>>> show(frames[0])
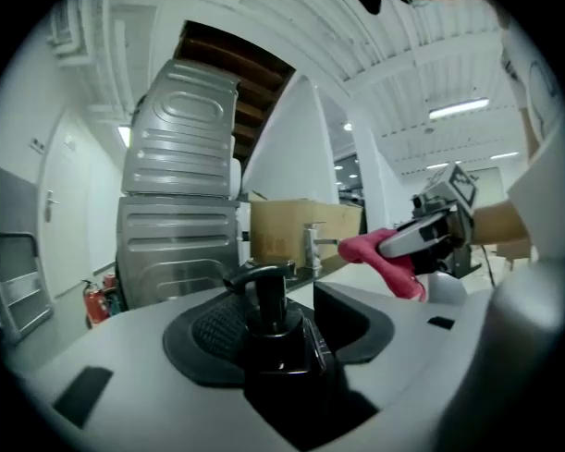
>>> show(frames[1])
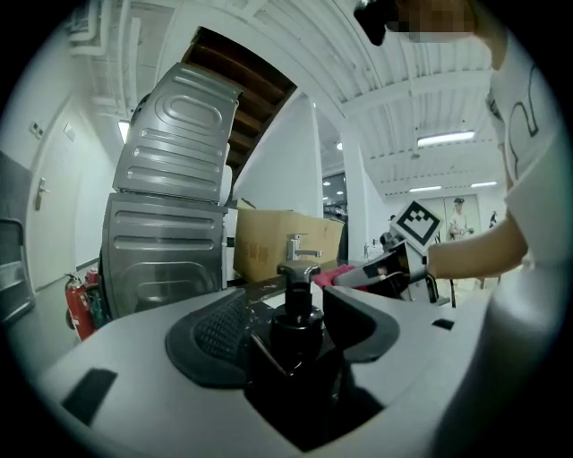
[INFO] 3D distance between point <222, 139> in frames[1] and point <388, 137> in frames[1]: 313.6 centimetres
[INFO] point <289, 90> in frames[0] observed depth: 131.6 centimetres
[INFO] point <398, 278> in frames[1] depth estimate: 16.3 centimetres
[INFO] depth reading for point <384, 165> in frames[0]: 370.1 centimetres
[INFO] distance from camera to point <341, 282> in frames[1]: 19.8 centimetres
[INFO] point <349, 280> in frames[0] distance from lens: 41.1 centimetres
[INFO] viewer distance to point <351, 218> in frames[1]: 173.7 centimetres
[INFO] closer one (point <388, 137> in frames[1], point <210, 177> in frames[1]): point <210, 177> in frames[1]
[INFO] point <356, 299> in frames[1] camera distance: 6.1 centimetres
